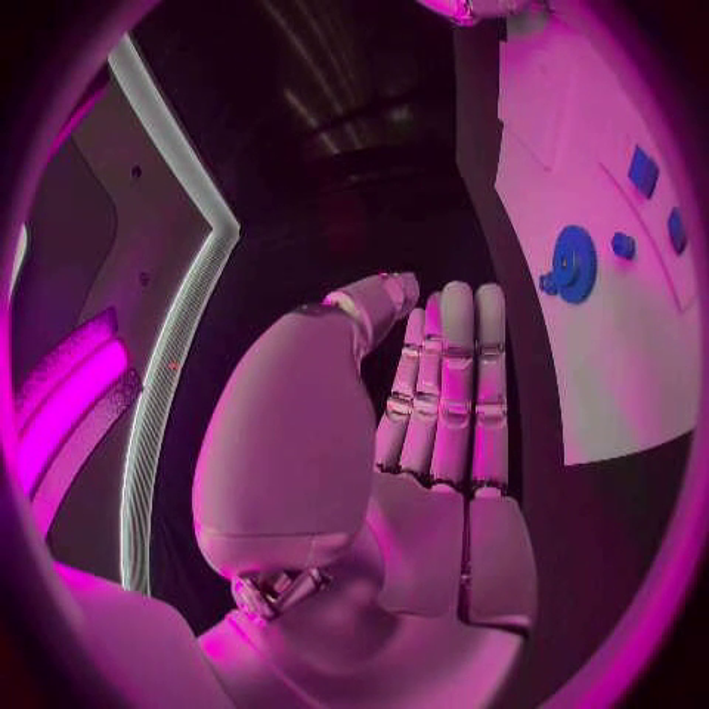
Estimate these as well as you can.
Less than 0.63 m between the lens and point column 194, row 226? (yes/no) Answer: No.
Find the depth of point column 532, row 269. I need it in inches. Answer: Around 8.1 in.
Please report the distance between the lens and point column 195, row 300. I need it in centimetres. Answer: Around 129.6 cm.
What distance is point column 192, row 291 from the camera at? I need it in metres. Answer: Around 1.271 m.
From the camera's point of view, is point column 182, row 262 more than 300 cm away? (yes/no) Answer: No.
